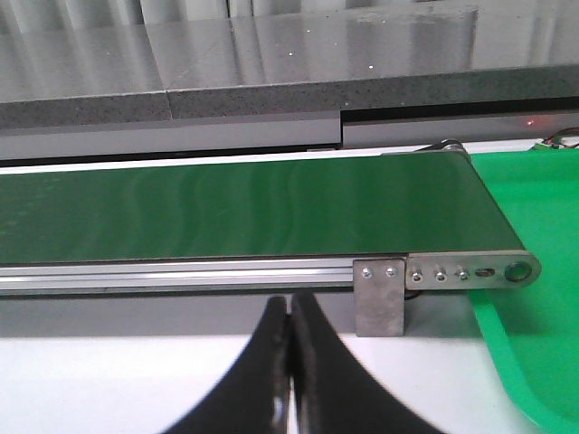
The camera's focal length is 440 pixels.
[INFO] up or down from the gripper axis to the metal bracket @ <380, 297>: down
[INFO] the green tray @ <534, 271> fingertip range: 21.4 centimeters
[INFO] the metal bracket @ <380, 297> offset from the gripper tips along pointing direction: 15.7 centimeters
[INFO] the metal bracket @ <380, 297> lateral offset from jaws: right 6.0 centimeters
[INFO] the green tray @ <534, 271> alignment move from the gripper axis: right 14.9 centimeters; down 6.1 centimeters
